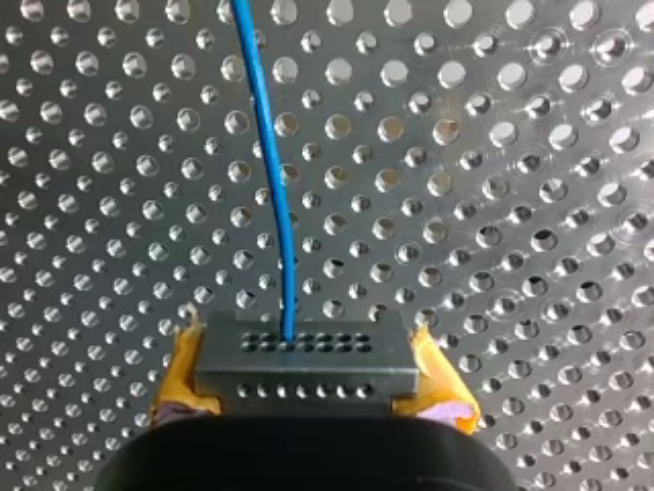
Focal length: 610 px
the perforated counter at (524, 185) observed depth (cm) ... 23.4
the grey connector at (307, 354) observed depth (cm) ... 11.7
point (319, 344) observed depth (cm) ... 12.1
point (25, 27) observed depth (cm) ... 24.0
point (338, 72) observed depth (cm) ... 22.8
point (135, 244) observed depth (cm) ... 27.3
